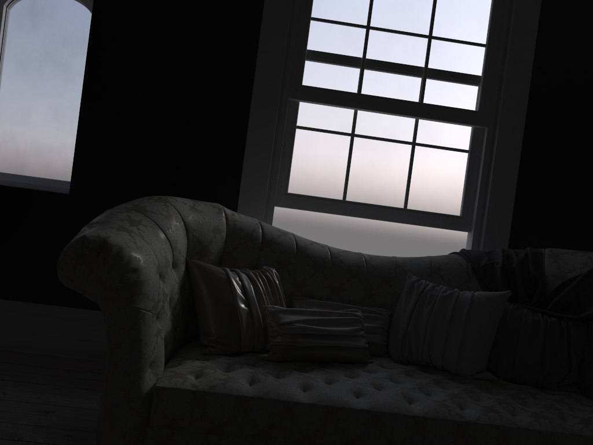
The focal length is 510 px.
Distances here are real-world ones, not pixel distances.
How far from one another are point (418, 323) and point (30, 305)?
253 centimetres

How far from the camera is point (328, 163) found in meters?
3.50

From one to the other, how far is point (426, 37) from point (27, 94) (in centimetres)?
287

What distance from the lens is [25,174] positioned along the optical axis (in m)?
3.75

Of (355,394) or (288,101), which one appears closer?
(355,394)

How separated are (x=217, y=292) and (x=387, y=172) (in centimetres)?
166

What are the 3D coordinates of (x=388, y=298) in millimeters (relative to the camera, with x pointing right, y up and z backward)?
(511, -363, -2856)

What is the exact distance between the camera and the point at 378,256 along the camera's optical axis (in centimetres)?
305

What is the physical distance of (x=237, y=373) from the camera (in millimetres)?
2050

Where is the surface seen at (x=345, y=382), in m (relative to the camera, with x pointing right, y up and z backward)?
(0.20, -0.62, -2.12)

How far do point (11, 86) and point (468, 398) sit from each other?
144 inches

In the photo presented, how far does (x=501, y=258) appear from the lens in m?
2.90

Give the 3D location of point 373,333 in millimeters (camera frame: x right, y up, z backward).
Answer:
(395, -519, -2646)

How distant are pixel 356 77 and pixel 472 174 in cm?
103

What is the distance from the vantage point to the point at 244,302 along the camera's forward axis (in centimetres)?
242

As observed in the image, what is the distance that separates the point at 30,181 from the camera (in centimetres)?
371

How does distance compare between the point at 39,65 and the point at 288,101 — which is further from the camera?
the point at 39,65

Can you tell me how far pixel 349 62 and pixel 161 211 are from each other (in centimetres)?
179

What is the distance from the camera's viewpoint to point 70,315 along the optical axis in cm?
343

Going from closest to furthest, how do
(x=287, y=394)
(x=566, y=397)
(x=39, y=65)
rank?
(x=287, y=394) < (x=566, y=397) < (x=39, y=65)

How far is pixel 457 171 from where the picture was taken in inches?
140

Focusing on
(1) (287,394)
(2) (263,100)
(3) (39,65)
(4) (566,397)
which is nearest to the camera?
(1) (287,394)

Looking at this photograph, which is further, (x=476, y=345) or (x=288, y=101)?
(x=288, y=101)
